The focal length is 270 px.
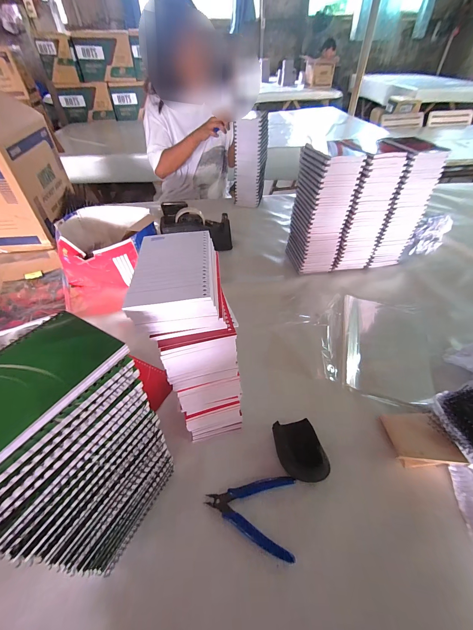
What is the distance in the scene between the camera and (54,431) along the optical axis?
0.568 feet

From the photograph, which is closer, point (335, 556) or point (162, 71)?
point (335, 556)

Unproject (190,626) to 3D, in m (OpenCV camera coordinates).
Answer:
(-0.048, 0.328, 0.286)

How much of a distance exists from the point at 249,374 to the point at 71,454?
344 millimetres

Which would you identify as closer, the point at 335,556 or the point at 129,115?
the point at 335,556

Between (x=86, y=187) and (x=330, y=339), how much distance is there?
240.1cm

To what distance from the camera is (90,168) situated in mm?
1582

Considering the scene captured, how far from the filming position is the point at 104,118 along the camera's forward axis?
202.2 cm

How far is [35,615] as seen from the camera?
0.29m

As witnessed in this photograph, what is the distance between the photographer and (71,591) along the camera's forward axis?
30.7 centimetres

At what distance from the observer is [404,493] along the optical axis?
366 mm

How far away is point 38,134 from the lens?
0.76m

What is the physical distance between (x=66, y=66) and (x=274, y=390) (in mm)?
2484

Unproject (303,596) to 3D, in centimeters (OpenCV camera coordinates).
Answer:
(7.4, 31.3, 30.2)

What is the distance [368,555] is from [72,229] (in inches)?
33.84

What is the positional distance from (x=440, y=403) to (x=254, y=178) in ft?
2.74

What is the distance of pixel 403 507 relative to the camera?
35.6 centimetres

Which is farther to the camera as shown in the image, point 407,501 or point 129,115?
point 129,115

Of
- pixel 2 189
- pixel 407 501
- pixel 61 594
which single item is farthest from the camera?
pixel 2 189

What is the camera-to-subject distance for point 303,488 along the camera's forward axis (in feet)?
1.22

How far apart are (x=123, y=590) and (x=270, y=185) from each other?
106.78 inches

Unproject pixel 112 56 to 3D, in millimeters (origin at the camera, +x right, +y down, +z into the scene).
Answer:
(-833, -1733, 1819)

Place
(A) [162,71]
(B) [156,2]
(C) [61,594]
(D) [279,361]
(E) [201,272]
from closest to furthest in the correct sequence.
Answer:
(E) [201,272]
(C) [61,594]
(D) [279,361]
(B) [156,2]
(A) [162,71]
